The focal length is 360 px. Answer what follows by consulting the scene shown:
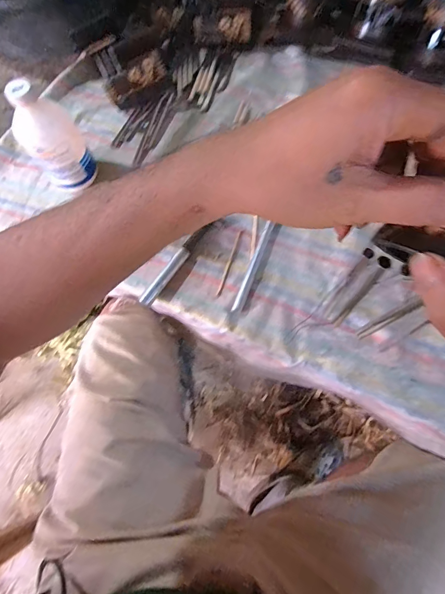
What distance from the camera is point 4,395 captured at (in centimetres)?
100.7

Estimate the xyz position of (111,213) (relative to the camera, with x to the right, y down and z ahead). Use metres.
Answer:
(-0.060, -0.046, 0.191)

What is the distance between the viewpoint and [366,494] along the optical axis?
513 millimetres

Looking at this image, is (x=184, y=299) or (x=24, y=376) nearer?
(x=184, y=299)

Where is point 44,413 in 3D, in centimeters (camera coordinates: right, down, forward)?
(-47.3, 30.2, 99.5)

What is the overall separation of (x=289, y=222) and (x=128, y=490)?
0.42 metres

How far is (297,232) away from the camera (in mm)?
509

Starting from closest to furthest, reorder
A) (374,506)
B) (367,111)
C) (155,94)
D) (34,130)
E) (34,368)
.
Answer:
(367,111), (34,130), (374,506), (155,94), (34,368)

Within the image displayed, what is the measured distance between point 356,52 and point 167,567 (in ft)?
2.53

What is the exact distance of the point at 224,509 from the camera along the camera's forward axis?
48.3 cm

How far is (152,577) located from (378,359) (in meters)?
0.34

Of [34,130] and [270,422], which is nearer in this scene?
[34,130]

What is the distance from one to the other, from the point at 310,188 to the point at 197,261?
347 millimetres

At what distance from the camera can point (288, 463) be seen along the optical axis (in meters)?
0.89

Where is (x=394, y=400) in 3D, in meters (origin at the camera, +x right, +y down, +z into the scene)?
(0.201, 0.118, 0.425)

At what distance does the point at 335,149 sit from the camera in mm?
152

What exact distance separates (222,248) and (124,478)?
31.7 centimetres

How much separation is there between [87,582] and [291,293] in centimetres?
38.8

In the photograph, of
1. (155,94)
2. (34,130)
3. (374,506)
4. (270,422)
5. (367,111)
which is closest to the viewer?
(367,111)

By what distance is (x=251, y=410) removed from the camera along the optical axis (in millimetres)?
915

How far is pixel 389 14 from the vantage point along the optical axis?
0.52 m

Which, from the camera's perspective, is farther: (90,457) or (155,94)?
(155,94)

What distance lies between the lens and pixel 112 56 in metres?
0.53
